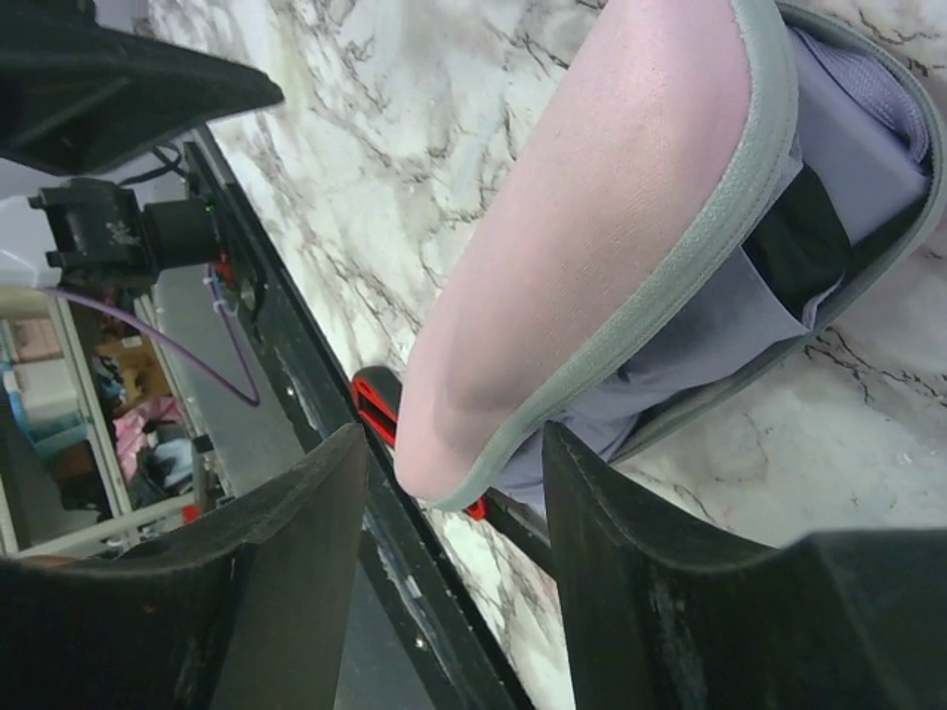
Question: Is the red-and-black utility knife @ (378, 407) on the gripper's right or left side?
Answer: Left.

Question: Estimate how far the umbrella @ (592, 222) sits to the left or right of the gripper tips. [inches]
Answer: Right by 1.1 inches.

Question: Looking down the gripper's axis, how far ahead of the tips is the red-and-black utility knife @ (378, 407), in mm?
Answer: ~129 millimeters.

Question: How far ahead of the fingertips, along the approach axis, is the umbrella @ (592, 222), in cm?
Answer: ~1.3 centimeters.

